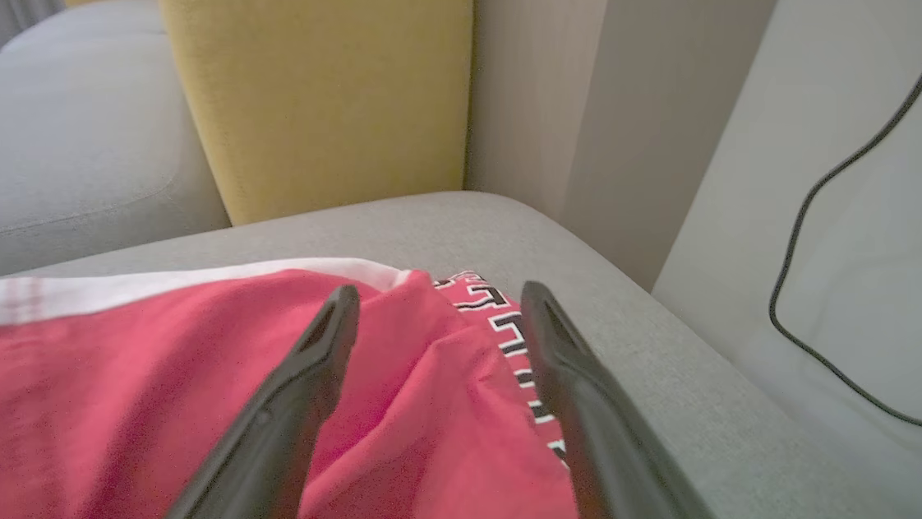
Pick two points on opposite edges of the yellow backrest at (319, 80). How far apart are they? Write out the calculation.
Real size ≈ 29.2 cm
Edge pixels: (182, 80), (469, 80)
Apparent size = 469 - 182 = 287 px
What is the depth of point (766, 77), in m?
0.408
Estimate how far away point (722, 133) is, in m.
0.460
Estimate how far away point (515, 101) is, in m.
0.455
